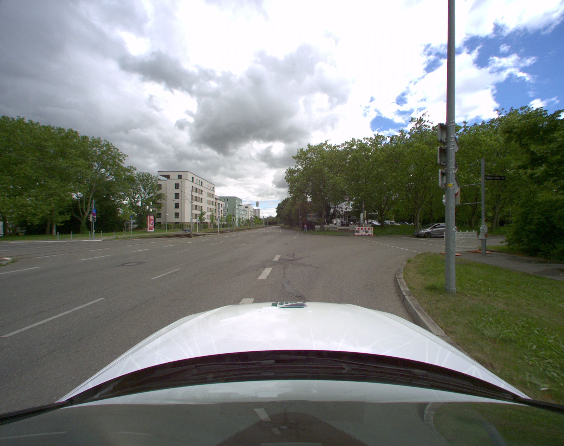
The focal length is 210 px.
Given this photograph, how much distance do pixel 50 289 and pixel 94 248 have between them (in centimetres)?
1325

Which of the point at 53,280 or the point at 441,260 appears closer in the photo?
the point at 53,280

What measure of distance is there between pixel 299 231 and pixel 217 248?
2618cm

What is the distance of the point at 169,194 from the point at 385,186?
5915cm

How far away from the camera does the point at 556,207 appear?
9047 mm

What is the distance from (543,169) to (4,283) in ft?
67.2

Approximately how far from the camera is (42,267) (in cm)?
825

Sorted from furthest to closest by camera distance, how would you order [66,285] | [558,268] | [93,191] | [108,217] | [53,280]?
[108,217] > [93,191] > [558,268] > [53,280] > [66,285]

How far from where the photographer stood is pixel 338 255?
973 centimetres

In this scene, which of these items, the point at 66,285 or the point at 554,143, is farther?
the point at 554,143

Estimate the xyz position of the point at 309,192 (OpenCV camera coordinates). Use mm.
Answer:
(4326, -5272, 38447)

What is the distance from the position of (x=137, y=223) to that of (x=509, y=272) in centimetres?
6427

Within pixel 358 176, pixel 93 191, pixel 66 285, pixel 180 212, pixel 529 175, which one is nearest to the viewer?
pixel 66 285

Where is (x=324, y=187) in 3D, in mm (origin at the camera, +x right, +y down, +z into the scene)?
(6740, -5852, 36692)

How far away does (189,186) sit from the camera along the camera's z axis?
6575 centimetres

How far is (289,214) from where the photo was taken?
196 feet

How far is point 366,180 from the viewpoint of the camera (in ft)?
118

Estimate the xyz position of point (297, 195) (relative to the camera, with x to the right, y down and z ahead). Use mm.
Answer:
(1859, -4067, 32709)

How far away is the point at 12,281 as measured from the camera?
611cm

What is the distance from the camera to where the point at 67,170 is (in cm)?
3553

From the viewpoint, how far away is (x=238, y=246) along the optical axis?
47.6 feet

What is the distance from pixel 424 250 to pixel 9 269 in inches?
731

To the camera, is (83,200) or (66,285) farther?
(83,200)
